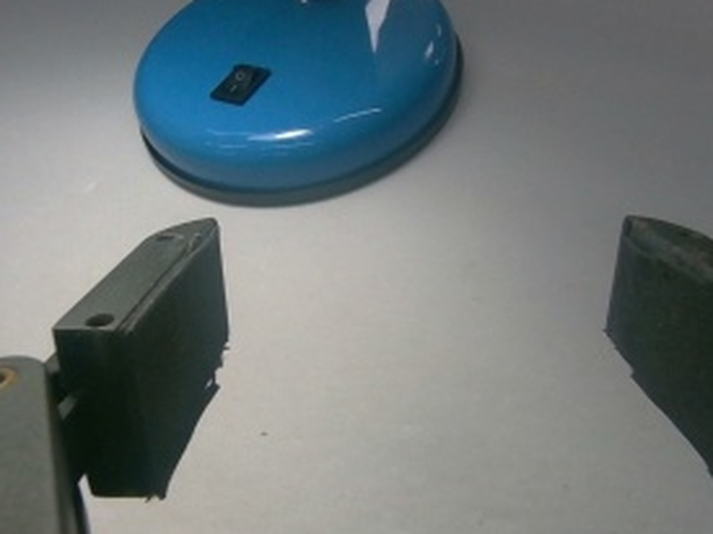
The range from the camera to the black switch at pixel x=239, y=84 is 21.9 cm.
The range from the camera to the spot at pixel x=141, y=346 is 7.2 cm.
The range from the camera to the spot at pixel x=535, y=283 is 17.6 cm.
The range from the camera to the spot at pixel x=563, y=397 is 15.4 cm.
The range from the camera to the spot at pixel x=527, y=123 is 21.7 cm.
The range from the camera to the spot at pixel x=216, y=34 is 24.1 cm.
